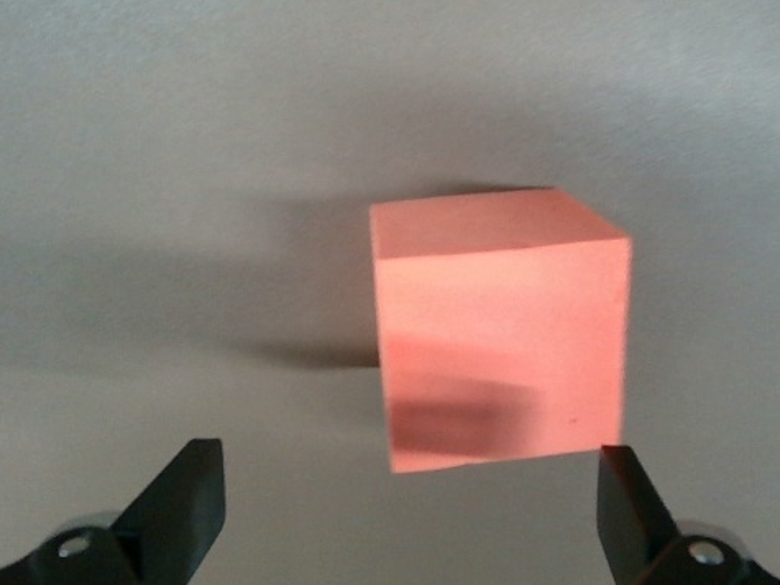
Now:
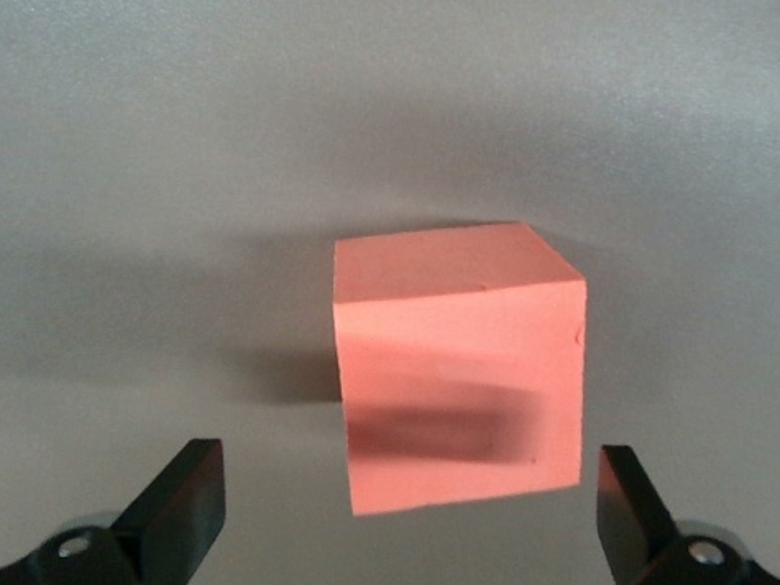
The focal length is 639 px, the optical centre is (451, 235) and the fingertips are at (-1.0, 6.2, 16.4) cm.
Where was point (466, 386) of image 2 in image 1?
[507, 344]
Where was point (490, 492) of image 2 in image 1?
[530, 452]
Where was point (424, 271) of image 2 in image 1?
[463, 231]
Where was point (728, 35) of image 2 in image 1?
out of view
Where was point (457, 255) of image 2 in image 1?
[496, 216]
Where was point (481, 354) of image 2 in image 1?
[522, 312]
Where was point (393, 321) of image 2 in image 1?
[435, 277]
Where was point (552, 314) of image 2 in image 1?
[594, 272]
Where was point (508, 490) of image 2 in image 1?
[548, 450]
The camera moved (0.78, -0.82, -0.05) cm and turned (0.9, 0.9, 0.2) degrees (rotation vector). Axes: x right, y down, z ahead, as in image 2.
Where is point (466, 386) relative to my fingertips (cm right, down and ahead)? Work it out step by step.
In image 1: (507, 344)
Lens distortion: small
Without the rotation = (507, 344) rotated by (-0.9, -0.9, -0.2) degrees = (497, 354)
Shift in y = 354 - 386 = -32 px
Pixels from centre = 354 - 235 = 119 px
Depth = (focal length · move down - pixels from centre · move ahead) / shift = (639 · (-0.82) - 119 · (-0.05)) / (-32) = (-523.98 - (-5.95)) / (-32) = -518.03 / (-32) = 16.2 cm
Right of the camera = (x - centre x) · depth / focal length = (466 - 451) · 16.2 / 639 = 0.4 cm
Down from the camera = (y - centre y) · depth / focal length = (386 - 235) · 16.2 / 639 = 3.8 cm
Offset = (right, down, depth) - fingertips = (0.4, 3.8, 16.2) - (-1.0, 6.2, 16.4) = (1.4, -2.4, -0.2) cm
Is that point where the fingertips would close? no
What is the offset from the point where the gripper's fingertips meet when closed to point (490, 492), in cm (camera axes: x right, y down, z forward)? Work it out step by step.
In image 1: (530, 452)
Lens distortion: small
Without the rotation = (530, 452) rotated by (-0.9, -0.9, -0.2) degrees = (521, 463)
Shift in x = 521 - 490 = 31 px
Pixels from centre = 521 - 451 = 70 px
Depth = (focal length · move right - pixels from centre · move ahead) / shift = (639 · 0.78 - 70 · (-0.05)) / 31 = (498.42 - (-3.5)) / 31 = 501.92 / 31 = 16.2 cm
Right of the camera = (x - centre x) · depth / focal length = (490 - 451) · 16.2 / 639 = 1.0 cm
Down from the camera = (y - centre y) · depth / focal length = (492 - 235) · 16.2 / 639 = 6.5 cm
Offset = (right, down, depth) - fingertips = (1.0, 6.5, 16.2) - (-1.0, 6.2, 16.4) = (2.0, 0.3, -0.2) cm
Is that point where the fingertips would close? maybe
